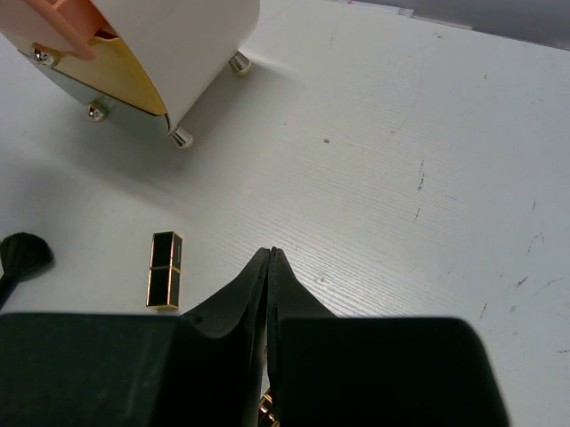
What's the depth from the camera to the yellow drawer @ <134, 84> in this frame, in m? The depth is 0.292 metres.
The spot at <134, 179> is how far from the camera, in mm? The spot at <134, 179> sits about 410 millimetres away.
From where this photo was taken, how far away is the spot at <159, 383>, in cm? Depth: 3.0 centimetres.
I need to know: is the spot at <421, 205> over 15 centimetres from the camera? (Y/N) Y
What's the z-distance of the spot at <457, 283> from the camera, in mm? Roughly 314 millimetres from the viewpoint.
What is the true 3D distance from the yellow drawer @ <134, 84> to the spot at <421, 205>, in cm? roughly 28.8 centimetres
